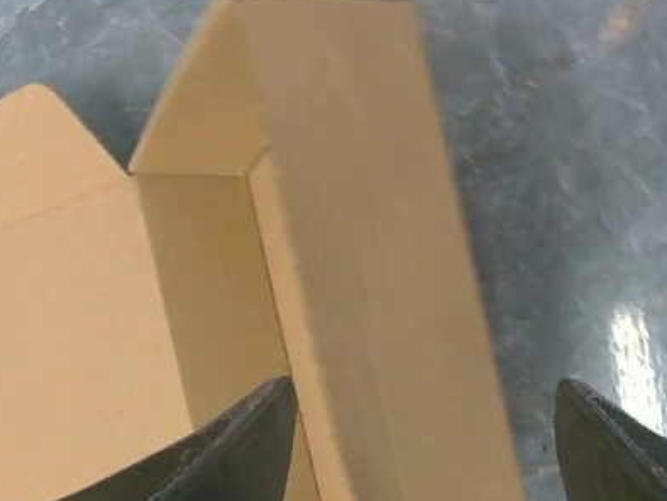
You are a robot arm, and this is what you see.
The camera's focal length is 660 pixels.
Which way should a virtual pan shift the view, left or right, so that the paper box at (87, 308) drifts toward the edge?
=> Right.
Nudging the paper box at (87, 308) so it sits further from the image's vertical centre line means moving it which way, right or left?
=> Left.
